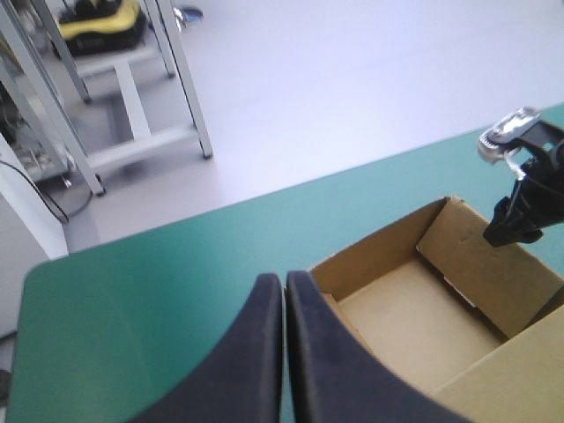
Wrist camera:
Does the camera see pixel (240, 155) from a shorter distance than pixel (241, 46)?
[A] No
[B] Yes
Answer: B
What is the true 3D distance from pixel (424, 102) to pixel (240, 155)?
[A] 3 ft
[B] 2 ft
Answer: A
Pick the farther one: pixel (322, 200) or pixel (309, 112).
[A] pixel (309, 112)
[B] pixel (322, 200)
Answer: A
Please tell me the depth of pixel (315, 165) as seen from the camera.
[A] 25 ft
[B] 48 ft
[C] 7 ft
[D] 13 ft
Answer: C
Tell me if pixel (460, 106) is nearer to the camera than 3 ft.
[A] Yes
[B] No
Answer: B
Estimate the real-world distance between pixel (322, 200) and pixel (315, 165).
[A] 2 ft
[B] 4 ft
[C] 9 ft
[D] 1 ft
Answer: B
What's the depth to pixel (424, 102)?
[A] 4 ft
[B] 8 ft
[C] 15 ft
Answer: B
